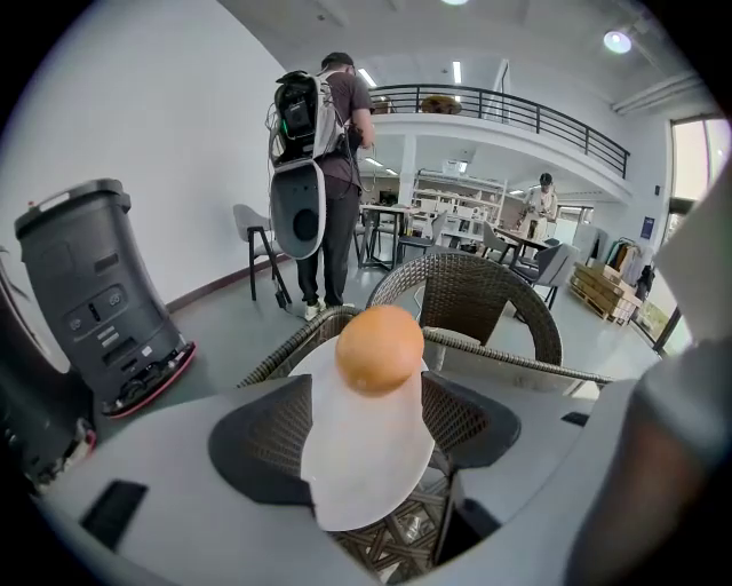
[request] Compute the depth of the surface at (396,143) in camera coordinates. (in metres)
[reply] 3.44 m.
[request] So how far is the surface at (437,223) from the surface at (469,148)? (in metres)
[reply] 3.43 m.
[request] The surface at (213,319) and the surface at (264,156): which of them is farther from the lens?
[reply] The surface at (264,156).
